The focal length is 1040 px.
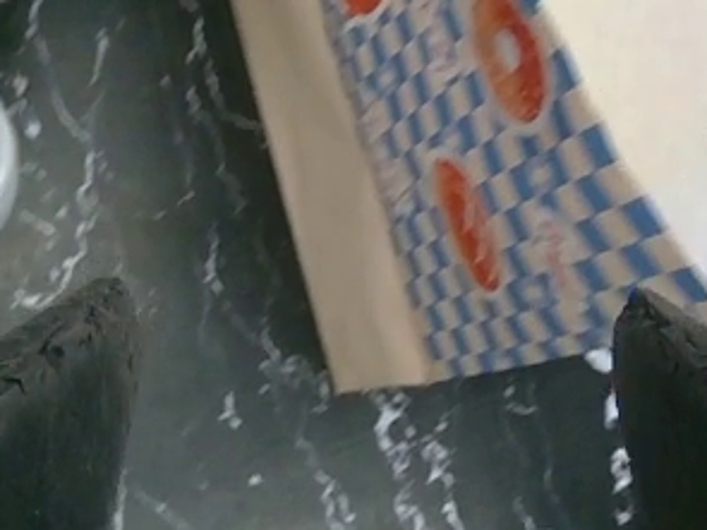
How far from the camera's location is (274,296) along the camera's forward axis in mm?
525

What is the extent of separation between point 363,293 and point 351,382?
2.27 inches

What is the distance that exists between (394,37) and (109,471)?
10.60 inches

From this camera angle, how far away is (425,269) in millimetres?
419

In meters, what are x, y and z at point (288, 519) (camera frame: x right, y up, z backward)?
(-0.030, -0.121, -0.513)

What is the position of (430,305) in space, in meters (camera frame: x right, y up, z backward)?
(0.032, -0.016, -0.424)

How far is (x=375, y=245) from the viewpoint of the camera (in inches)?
18.10

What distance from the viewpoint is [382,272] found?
1.513 ft

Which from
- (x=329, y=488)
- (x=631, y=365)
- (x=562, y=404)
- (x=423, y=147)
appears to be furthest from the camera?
(x=562, y=404)

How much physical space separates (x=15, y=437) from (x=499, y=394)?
47.7 cm

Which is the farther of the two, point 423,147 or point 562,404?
point 562,404

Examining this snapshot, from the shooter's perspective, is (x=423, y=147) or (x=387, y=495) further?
(x=387, y=495)

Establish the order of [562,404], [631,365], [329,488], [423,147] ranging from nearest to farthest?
1. [631,365]
2. [423,147]
3. [329,488]
4. [562,404]

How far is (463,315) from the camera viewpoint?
0.407m

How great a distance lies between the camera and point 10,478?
10.2 centimetres

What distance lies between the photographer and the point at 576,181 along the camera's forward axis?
0.974 feet

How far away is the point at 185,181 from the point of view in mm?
516

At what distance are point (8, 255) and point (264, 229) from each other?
12.3 cm

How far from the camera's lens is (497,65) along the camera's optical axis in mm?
320

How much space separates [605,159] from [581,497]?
333mm

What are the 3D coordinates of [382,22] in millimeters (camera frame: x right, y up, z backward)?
(11, 91, -385)

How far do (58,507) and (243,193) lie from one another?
0.416 meters
